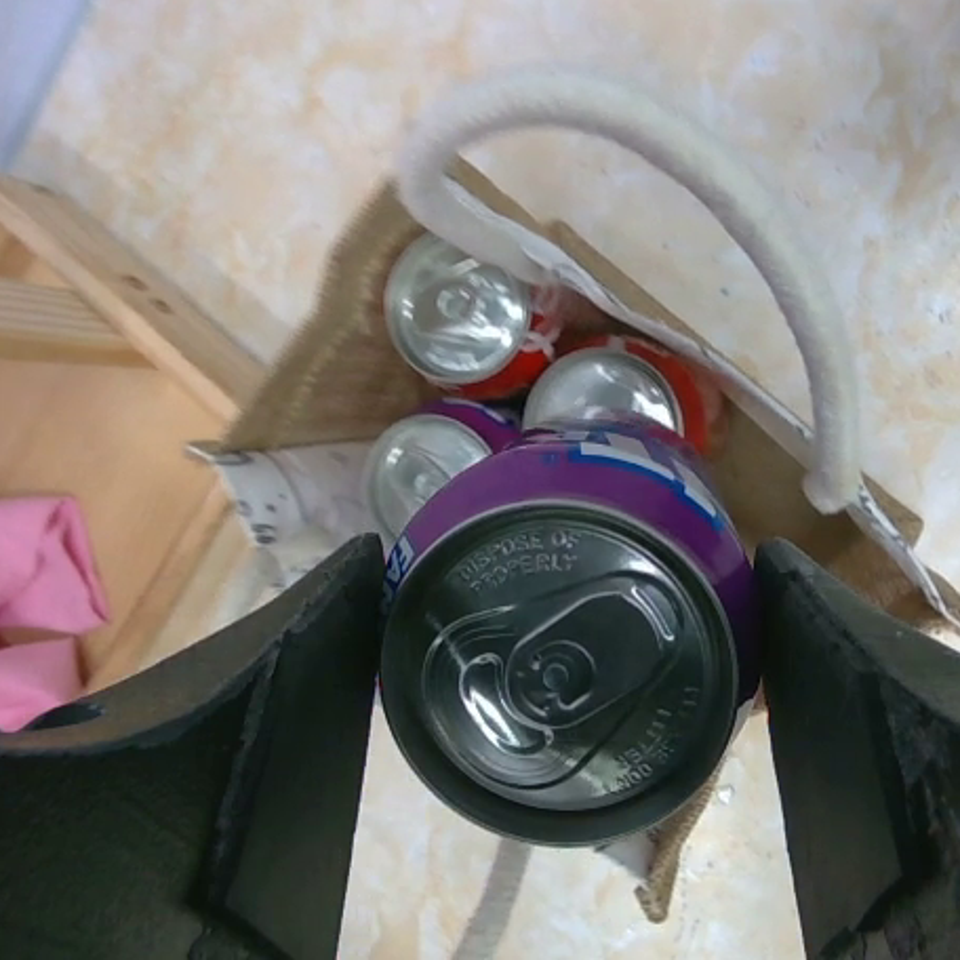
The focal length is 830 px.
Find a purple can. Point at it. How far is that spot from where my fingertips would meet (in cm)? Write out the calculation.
Where the fingertips would meet: pixel (575, 561), depth ≈ 14.9 cm
Purple can: pixel (571, 660), depth ≈ 12.0 cm
Ahead = object depth - fingertip depth = 12.0 - 14.9 = -2.9 cm
Right of the fingertips ≈ -0.1 cm
Down from the fingertips ≈ 1.1 cm
Straight-line distance = sqrt(ahead^2 + right^2 + down^2) = sqrt((-2.9)^2 + (-0.1)^2 + 1.1^2) = 3.1 cm
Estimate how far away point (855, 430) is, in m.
0.185
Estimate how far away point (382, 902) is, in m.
0.439
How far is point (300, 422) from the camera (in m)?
0.305
